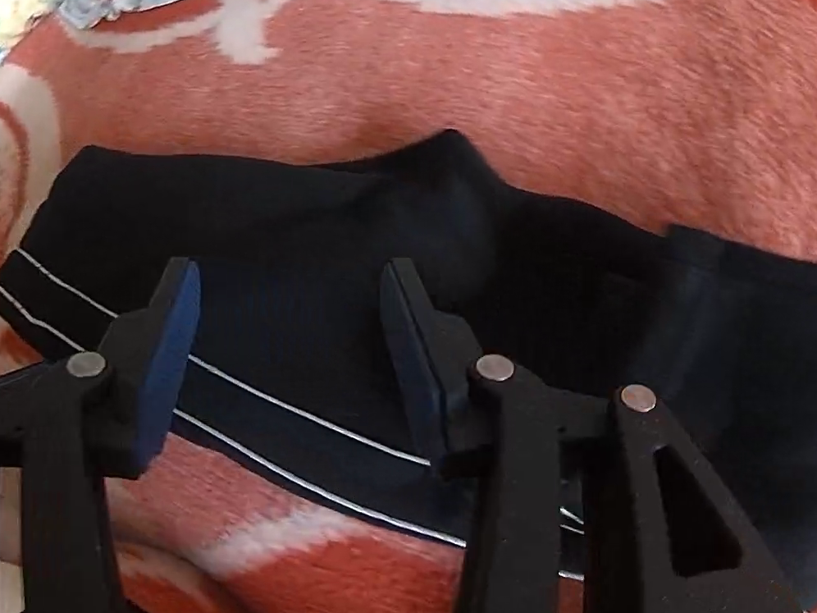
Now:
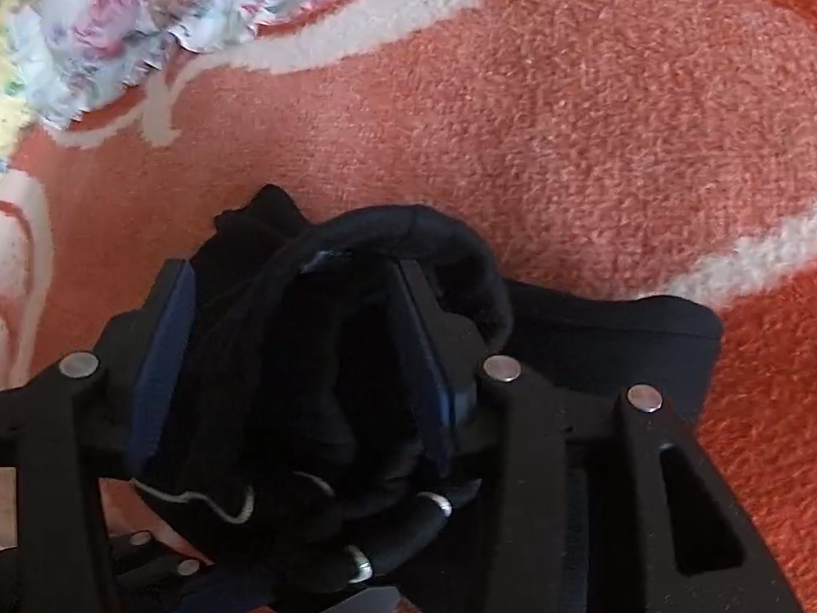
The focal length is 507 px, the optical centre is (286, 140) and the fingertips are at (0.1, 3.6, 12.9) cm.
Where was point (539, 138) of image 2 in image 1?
[740, 140]
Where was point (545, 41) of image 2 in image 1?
[735, 53]
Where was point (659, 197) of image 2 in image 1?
out of view
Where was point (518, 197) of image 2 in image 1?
[726, 191]
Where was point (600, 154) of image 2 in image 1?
[793, 166]
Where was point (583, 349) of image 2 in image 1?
out of view
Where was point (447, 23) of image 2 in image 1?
[631, 9]
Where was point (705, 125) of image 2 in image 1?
out of view
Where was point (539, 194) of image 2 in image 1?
[746, 191]
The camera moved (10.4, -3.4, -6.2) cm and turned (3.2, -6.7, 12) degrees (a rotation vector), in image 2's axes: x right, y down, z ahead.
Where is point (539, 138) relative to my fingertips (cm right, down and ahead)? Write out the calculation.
Match in image 1: (740, 140)
Lens distortion: too large to triangulate
Estimated depth ~ 19.1 cm
Right of the camera ~ 10.4 cm
Down from the camera ~ -0.1 cm
From the fingertips = (right, down, depth) - fingertips = (10.4, -0.1, 19.1) - (0.1, 3.6, 12.9) = (10.3, -3.7, 6.2) cm
If I closed now, would that point be between the fingertips? no
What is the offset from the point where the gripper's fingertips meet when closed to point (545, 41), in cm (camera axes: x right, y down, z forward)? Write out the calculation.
Match in image 1: (735, 53)
Lens distortion: too large to triangulate
Estimated depth ~ 20.8 cm
Right of the camera ~ 11.9 cm
Down from the camera ~ -4.5 cm
From the fingertips = (right, down, depth) - fingertips = (11.9, -4.5, 20.8) - (0.1, 3.6, 12.9) = (11.8, -8.1, 7.9) cm
If I closed now, would that point be between the fingertips? no
